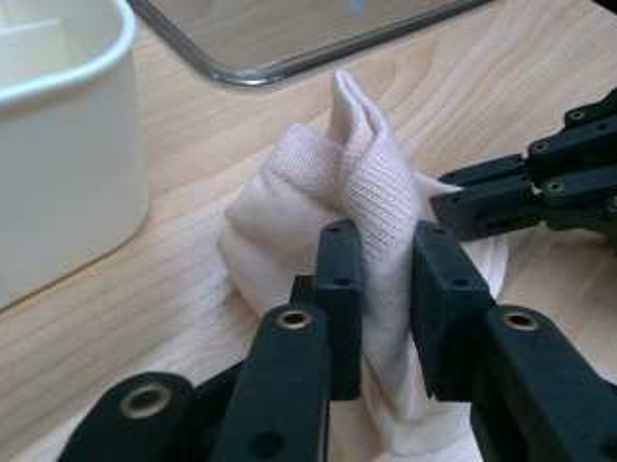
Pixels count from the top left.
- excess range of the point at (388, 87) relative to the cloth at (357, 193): 14.7 cm
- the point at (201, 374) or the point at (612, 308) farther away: The point at (612, 308)
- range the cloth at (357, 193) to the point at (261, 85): 15.0 cm
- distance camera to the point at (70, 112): 10.0 cm
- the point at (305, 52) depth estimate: 24.9 cm
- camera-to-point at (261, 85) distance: 22.5 cm
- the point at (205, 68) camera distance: 22.3 cm
